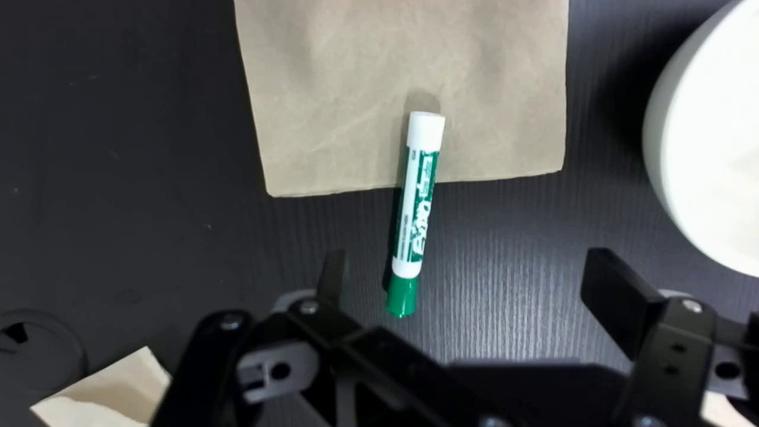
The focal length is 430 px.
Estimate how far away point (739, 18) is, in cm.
17.2
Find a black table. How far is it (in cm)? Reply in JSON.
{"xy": [136, 177], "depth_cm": 24.9}
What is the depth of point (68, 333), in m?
0.286
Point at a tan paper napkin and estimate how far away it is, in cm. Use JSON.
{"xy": [356, 107], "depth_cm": 22.8}
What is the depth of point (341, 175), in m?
0.240
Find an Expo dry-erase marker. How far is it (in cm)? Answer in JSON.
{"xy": [415, 207], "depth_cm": 22.8}
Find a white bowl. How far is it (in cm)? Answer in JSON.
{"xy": [672, 136], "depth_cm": 17.5}
